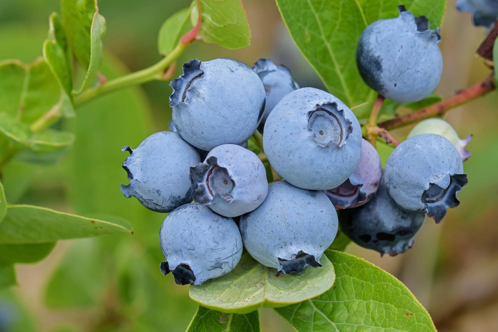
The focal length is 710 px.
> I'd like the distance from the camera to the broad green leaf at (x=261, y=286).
~109 mm
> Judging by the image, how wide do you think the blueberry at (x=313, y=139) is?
~15 mm
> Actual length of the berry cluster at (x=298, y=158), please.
~48 mm
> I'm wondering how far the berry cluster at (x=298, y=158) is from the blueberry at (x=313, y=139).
~3 mm
